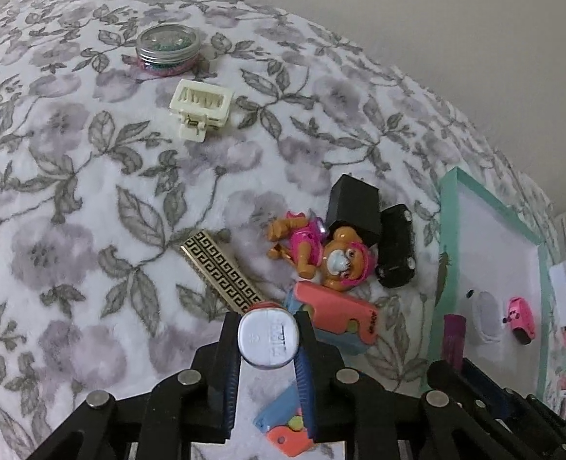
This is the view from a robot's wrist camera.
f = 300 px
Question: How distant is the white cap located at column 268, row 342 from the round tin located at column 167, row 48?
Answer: 11.3 inches

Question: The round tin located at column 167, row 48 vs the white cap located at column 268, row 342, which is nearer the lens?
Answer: the white cap

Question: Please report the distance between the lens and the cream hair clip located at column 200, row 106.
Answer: 9.1 inches

